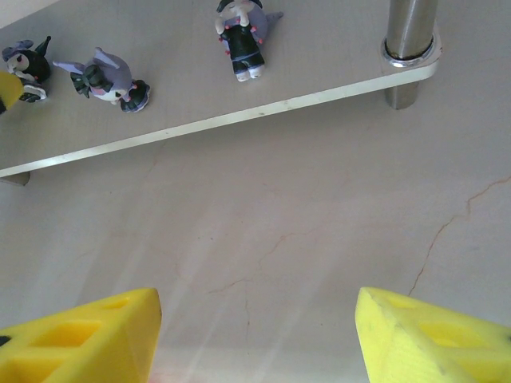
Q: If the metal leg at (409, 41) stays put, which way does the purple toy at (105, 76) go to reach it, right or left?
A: right
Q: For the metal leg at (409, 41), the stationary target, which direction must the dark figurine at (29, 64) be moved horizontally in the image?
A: right
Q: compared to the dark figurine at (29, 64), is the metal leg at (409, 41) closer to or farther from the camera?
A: closer
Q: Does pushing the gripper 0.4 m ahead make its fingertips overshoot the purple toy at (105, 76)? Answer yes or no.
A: Yes
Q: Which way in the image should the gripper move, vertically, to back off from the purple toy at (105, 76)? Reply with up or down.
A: down
